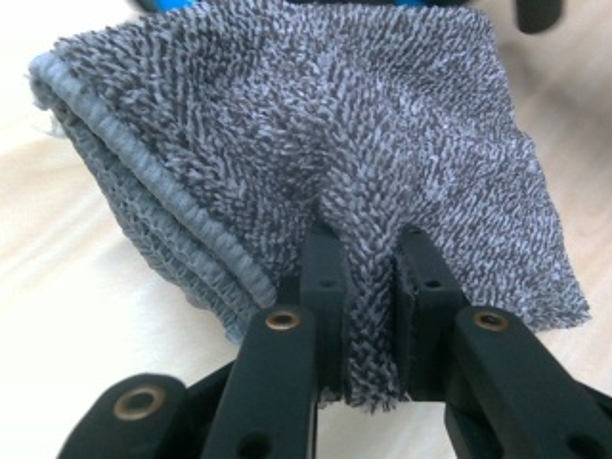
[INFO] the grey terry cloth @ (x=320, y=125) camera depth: 8.5 centimetres
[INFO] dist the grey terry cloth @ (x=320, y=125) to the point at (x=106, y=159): 4.2 centimetres
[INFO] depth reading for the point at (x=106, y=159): 8.2 centimetres
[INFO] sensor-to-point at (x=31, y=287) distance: 14.5 centimetres
